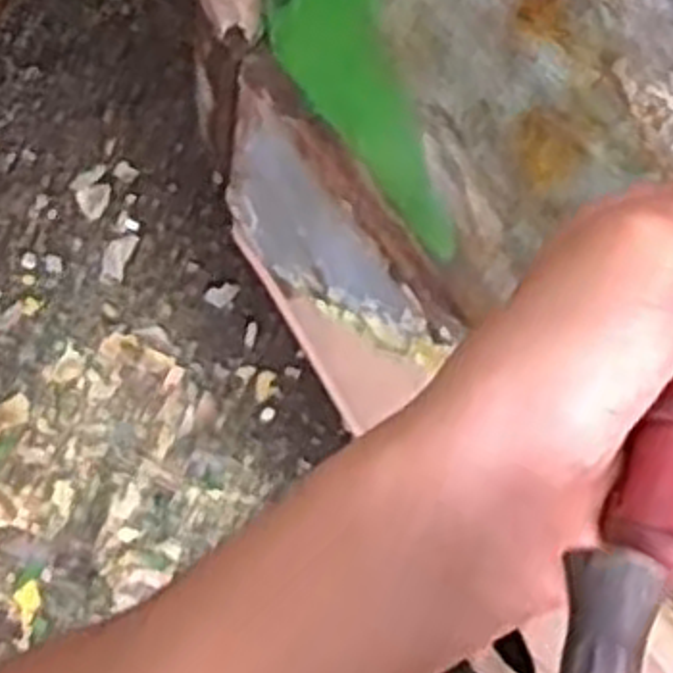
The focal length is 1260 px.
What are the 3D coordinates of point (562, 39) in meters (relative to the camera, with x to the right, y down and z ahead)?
(0.090, -0.119, 0.505)

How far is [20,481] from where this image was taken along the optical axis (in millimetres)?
1403

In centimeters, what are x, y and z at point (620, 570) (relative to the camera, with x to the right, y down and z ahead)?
(5.4, 4.4, 25.9)

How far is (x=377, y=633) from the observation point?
0.312 m

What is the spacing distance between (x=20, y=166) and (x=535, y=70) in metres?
1.094

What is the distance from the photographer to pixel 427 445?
0.287 metres

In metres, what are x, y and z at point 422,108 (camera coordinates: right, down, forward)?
(0.043, -0.115, 0.631)

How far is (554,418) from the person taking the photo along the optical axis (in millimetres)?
276

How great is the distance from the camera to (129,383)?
146.5 cm

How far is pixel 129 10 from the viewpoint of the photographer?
5.308 ft

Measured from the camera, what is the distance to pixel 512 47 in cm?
53.4

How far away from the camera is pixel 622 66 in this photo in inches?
19.13

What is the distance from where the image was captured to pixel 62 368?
1.451m
